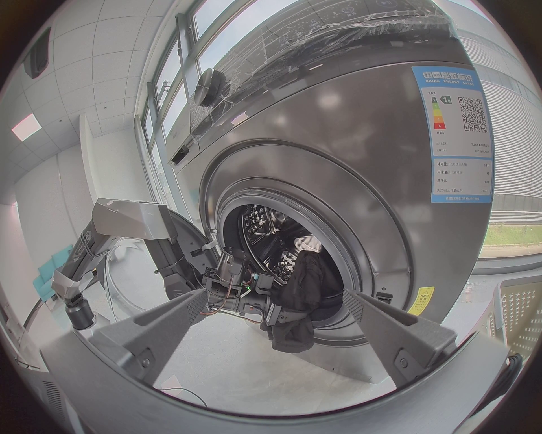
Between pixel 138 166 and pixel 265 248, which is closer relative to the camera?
pixel 265 248

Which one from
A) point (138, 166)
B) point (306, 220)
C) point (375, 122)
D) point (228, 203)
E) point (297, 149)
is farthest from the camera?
point (138, 166)

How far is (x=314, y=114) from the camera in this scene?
113mm

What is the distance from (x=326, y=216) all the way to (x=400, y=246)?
8.5 cm

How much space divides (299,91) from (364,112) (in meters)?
0.06

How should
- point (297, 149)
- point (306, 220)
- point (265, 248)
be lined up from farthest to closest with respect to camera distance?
1. point (265, 248)
2. point (306, 220)
3. point (297, 149)

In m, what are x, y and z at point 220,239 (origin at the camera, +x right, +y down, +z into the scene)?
(-0.125, 0.059, 0.351)

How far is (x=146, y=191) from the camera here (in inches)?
108.74

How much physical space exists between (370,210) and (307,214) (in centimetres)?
7.0

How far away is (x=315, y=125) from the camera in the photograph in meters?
0.12

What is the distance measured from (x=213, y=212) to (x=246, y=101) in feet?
0.79

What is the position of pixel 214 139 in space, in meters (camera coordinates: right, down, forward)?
(-0.086, -0.119, 0.204)

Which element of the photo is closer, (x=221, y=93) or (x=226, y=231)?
(x=221, y=93)

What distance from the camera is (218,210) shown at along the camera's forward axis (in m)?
0.30

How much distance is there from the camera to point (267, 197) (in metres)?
0.20

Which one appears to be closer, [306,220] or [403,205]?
[403,205]

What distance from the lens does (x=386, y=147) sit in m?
0.09

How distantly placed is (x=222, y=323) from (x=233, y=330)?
8.3 cm

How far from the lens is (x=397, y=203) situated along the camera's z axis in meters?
0.10

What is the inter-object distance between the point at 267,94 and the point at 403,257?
0.22 m

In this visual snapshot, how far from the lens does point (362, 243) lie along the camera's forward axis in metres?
0.14

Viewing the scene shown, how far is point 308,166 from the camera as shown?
5.62 inches

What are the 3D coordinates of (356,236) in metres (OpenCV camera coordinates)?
(0.093, 0.023, 0.145)
